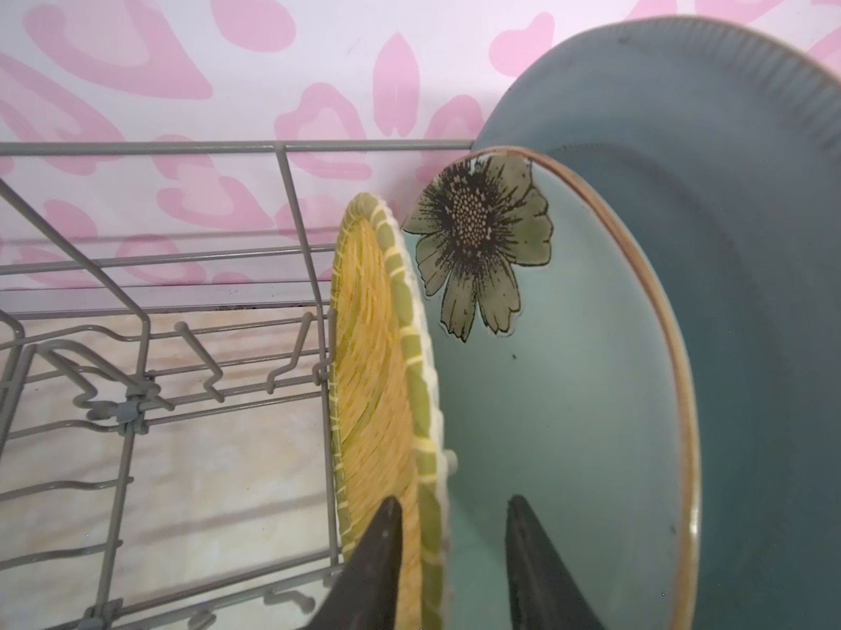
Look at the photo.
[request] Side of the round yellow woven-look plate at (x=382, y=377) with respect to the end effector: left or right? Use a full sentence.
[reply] In the photo, the round yellow woven-look plate at (x=382, y=377) is found to the left of the gripper.
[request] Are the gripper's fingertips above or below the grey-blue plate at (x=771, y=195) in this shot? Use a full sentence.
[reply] In the shot, the gripper's fingertips are below the grey-blue plate at (x=771, y=195).
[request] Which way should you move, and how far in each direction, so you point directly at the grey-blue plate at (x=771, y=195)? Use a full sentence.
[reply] Depth aside, aligning with the grey-blue plate at (x=771, y=195) needs a move of 64 millimetres right and 76 millimetres up.
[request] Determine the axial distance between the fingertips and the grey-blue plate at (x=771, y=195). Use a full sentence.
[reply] In the gripper's forward direction, the gap from the tips to the grey-blue plate at (x=771, y=195) measures 9 millimetres.
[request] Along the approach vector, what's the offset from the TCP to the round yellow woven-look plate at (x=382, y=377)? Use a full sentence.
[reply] To be level with the round yellow woven-look plate at (x=382, y=377), the gripper must still advance 73 millimetres.
